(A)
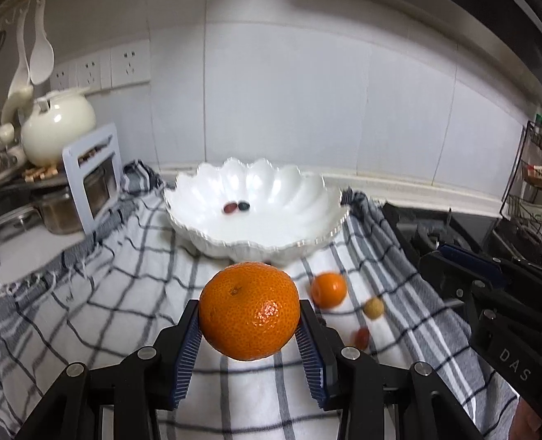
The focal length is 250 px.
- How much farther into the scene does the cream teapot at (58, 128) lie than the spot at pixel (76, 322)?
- by 2.6 in
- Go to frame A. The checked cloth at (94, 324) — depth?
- Around 8.9 in.
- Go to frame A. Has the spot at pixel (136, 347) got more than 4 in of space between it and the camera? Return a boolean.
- true
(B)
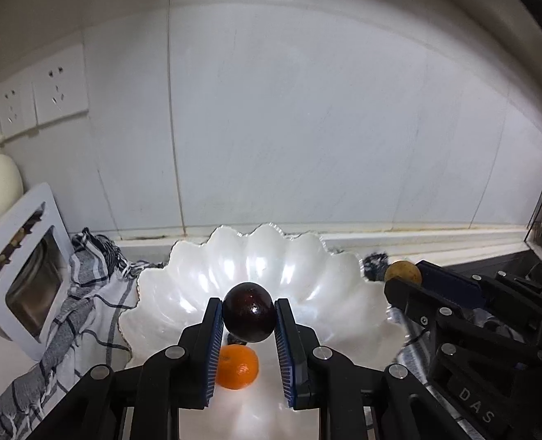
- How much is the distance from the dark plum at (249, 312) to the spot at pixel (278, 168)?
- The distance is about 9.5 in.
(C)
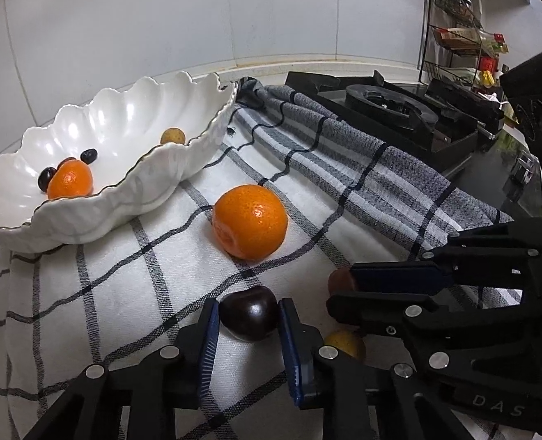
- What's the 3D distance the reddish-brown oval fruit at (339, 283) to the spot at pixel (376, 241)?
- Around 2.2 in.
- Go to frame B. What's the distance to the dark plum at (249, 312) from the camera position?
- 4.2 in from the camera.
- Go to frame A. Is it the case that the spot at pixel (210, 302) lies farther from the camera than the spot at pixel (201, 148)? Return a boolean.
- false
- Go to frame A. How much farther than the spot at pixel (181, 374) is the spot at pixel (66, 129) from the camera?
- I'd say 9.1 in.
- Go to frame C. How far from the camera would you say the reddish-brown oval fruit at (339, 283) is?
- Looks like 5.1 in.
